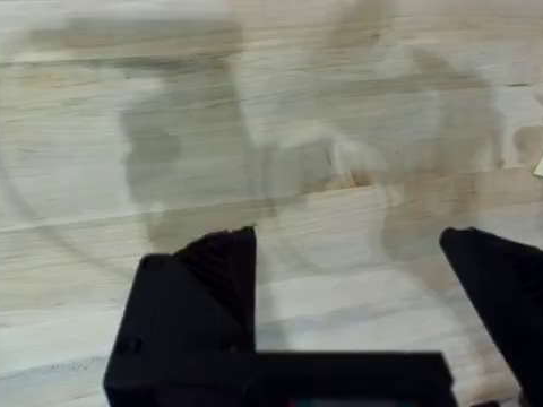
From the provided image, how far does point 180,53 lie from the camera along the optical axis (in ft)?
1.170

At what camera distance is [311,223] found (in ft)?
1.406

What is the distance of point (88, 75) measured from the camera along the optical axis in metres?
0.341

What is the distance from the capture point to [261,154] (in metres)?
0.397

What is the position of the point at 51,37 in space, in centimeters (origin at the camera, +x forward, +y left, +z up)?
(32.8, 17.8, 13.4)

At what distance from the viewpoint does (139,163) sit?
0.369 meters

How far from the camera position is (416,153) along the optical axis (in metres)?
0.441

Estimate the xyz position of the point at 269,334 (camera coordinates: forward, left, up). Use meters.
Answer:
(0.446, 0.002, -0.142)

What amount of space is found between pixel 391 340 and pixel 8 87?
0.470 meters

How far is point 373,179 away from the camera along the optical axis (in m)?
0.435

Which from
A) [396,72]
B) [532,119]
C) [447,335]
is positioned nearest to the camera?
[396,72]

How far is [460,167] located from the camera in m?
0.460

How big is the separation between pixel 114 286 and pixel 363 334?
28.2 cm

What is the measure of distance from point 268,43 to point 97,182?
198 mm

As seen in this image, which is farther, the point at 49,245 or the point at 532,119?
the point at 532,119

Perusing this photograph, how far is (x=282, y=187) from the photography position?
0.411 metres

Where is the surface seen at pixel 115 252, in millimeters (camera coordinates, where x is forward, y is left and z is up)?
(382, 147, -46)

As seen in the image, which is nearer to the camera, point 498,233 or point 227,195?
point 227,195

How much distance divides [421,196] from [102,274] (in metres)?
0.340

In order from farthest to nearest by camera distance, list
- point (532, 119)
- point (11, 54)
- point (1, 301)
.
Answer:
point (532, 119), point (1, 301), point (11, 54)

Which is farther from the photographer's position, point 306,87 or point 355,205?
point 355,205

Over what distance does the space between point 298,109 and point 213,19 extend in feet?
0.360

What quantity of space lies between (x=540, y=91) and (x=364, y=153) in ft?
0.702
